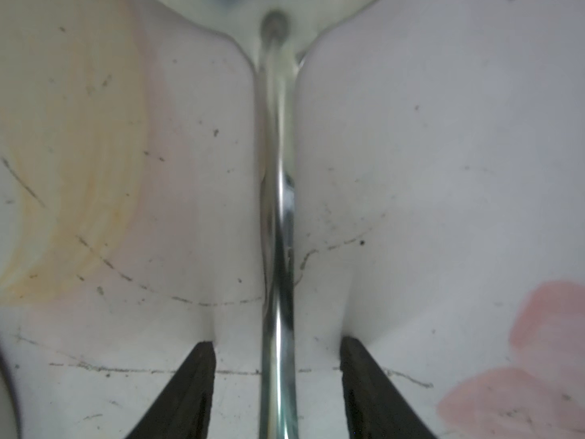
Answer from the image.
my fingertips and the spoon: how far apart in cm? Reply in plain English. Right now, the spoon is 10.0cm from the gripper tips.
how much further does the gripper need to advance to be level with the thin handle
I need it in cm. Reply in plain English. Depth-wise, along the approach, the thin handle lies in front of the fingers by 1.6cm.
